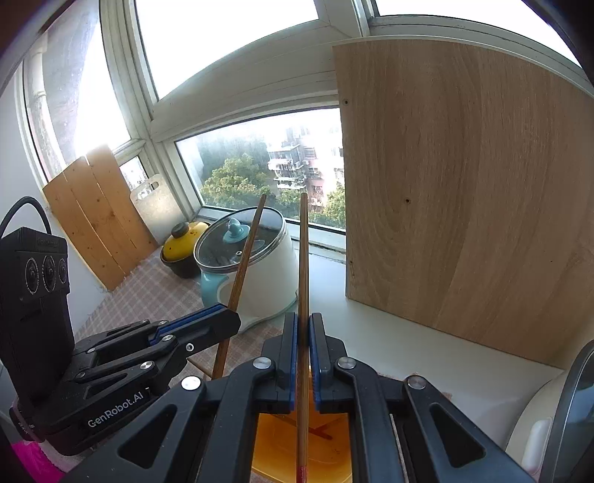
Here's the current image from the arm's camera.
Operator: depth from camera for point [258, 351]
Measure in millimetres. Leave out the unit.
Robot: 367
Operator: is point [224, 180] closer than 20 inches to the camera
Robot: no
